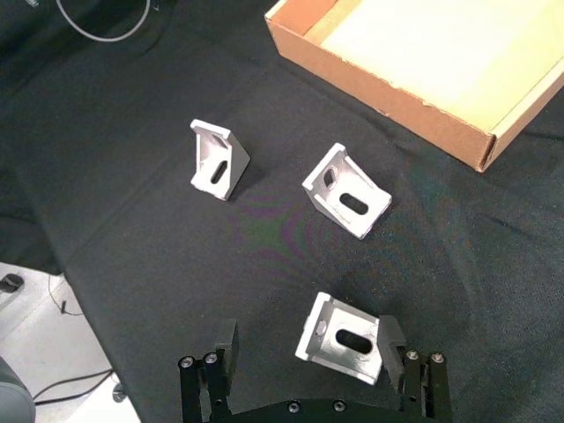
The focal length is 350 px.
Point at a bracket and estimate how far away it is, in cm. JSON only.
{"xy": [341, 191], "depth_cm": 23.7}
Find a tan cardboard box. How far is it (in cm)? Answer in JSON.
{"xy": [463, 70], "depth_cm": 25.1}
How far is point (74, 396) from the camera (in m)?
1.128
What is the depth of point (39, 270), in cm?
133.8
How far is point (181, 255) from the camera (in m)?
0.265
